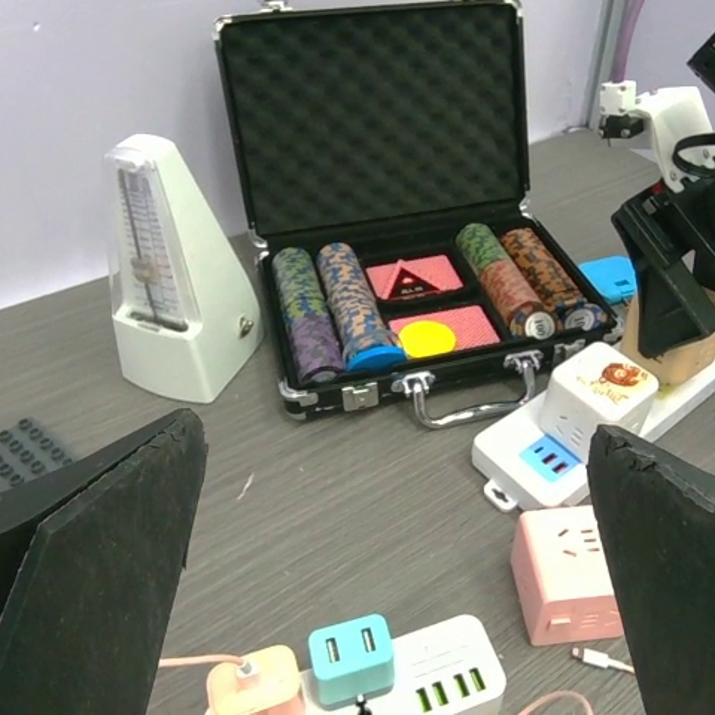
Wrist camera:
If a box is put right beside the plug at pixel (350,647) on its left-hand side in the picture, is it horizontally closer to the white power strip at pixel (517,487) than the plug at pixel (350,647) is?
No
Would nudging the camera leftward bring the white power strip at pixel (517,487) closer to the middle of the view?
No
